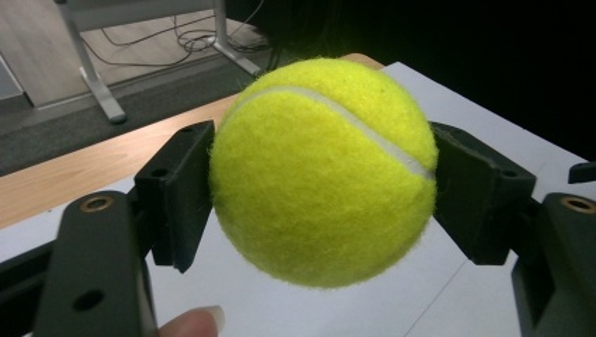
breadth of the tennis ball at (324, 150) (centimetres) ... 6.6
